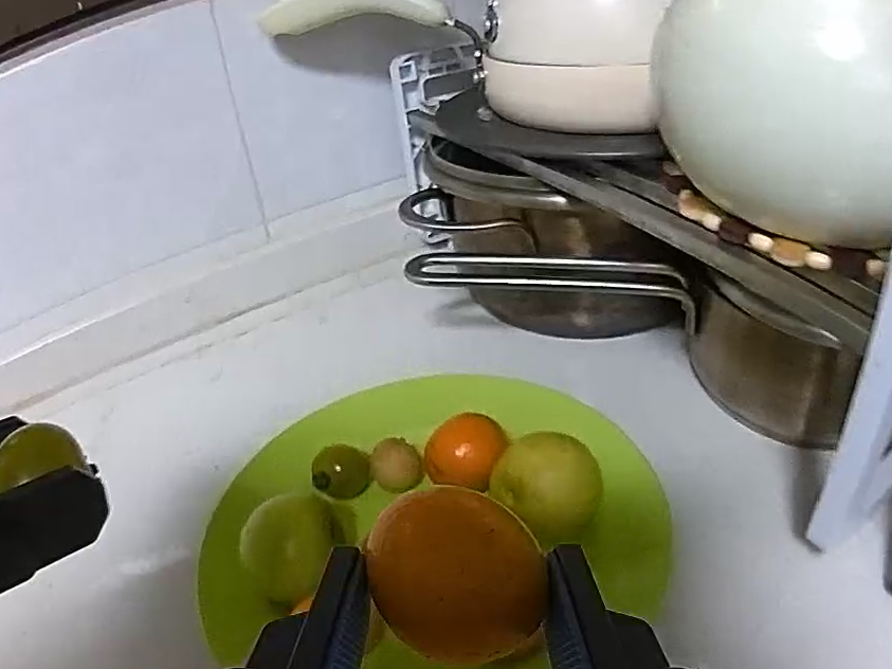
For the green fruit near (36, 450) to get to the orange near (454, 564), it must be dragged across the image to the right.
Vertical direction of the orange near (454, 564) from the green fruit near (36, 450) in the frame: down
